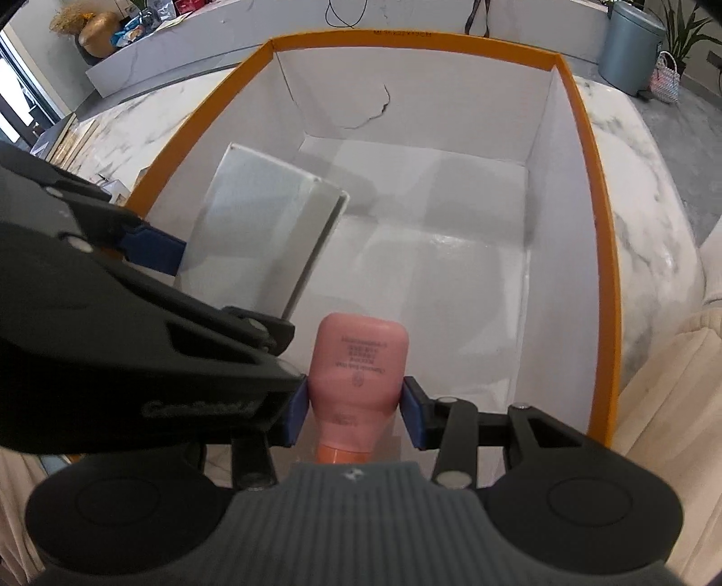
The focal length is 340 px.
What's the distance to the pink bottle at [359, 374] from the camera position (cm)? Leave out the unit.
13.5

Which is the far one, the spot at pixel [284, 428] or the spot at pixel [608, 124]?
spot at pixel [608, 124]

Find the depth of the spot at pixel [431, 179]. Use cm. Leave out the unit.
25.6

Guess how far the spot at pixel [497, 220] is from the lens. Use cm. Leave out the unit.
23.5

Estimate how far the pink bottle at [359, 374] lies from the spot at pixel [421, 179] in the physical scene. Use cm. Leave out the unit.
18.6

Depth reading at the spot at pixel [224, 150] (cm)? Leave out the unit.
19.9

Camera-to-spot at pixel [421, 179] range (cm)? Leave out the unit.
25.8

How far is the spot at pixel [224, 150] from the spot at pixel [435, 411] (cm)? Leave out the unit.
20.2

